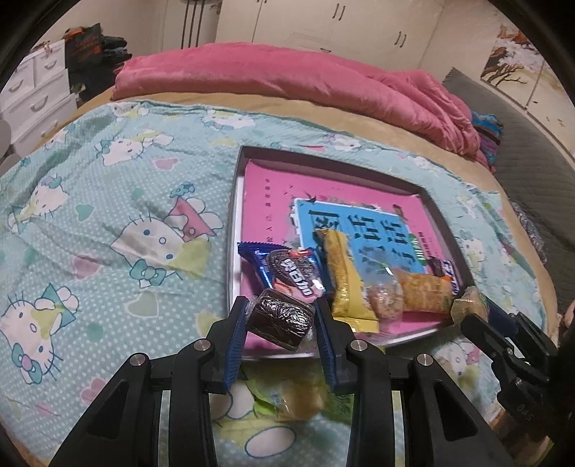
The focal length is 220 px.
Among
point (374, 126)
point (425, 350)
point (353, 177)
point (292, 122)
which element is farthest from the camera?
point (374, 126)

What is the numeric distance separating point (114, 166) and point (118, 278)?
0.162 m

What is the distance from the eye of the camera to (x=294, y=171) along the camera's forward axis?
0.277 meters

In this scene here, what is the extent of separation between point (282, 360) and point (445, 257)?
0.284 metres

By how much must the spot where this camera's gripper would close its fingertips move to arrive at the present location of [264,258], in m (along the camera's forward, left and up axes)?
(0.035, 0.014, 0.025)

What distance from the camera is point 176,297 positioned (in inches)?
6.28

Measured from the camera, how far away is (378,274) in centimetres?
17.5

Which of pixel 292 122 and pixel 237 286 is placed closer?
pixel 237 286

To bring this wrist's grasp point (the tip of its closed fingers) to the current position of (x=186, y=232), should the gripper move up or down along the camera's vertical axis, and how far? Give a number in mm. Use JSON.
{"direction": "up", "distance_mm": 48}

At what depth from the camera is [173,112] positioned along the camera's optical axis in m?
0.321

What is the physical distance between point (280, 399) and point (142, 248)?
17.4 centimetres

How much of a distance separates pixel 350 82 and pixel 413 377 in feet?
2.310

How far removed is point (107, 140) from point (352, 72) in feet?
2.250

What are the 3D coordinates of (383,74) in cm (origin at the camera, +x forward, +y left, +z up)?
(79.2, -51.7, 88.1)

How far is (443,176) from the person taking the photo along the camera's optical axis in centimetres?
44.5

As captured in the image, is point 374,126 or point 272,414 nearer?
point 272,414

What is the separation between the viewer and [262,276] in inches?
6.17

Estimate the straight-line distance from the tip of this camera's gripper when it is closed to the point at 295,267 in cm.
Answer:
4.4

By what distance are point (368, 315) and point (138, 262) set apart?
20.0cm

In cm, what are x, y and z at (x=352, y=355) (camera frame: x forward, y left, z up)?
(7.4, -2.7, -4.2)

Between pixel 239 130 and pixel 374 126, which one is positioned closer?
pixel 239 130

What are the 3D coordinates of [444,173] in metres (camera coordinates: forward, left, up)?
(0.467, -0.444, 0.200)

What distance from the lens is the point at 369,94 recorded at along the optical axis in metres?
0.516

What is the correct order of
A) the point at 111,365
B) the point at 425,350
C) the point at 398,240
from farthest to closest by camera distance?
the point at 398,240 → the point at 425,350 → the point at 111,365

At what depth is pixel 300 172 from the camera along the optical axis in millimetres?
278

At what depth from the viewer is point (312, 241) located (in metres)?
0.221

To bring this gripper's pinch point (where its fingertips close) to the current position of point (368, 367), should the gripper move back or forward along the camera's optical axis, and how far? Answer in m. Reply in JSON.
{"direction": "back", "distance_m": 0.064}
